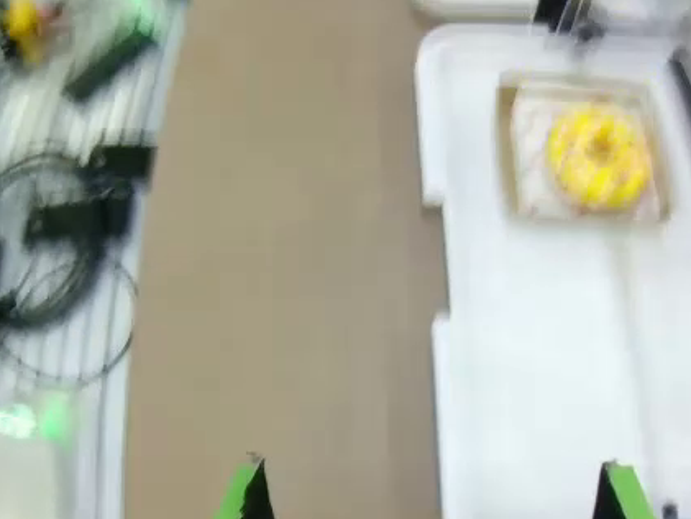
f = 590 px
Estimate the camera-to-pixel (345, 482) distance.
About 40.5 cm
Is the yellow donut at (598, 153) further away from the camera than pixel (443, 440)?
Yes
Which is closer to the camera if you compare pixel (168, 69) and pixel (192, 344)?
Pixel (192, 344)
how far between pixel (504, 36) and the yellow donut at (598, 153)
About 15.2 cm
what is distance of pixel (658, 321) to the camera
About 43.0 cm
